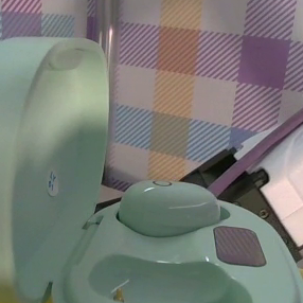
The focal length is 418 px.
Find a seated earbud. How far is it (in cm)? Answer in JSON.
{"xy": [166, 207], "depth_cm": 8.2}
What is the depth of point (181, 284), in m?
0.07
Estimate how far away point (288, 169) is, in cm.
23.1
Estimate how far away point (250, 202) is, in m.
0.23
